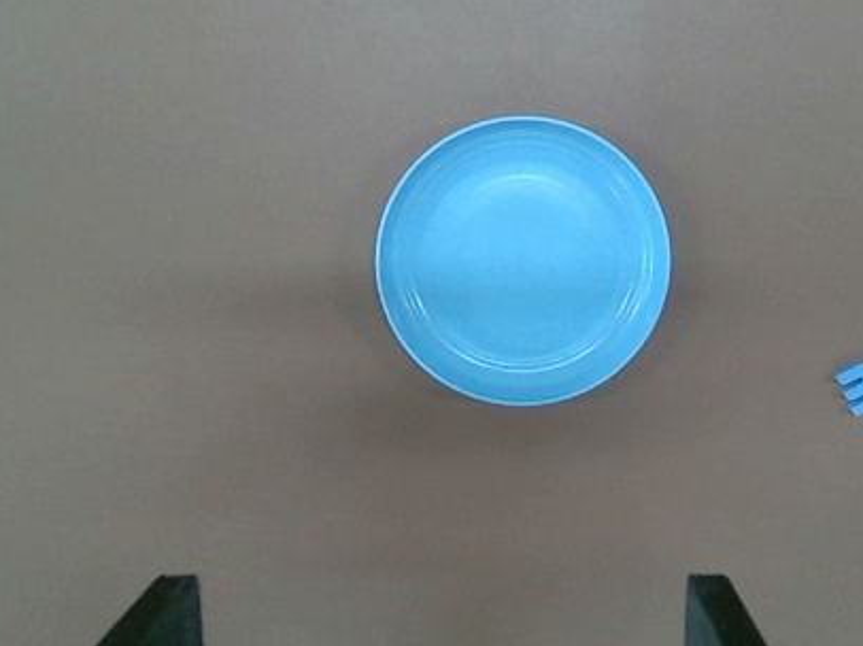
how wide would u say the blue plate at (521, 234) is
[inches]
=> 7.7 in wide.
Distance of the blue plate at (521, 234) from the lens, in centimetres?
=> The blue plate at (521, 234) sits about 56.7 cm away.
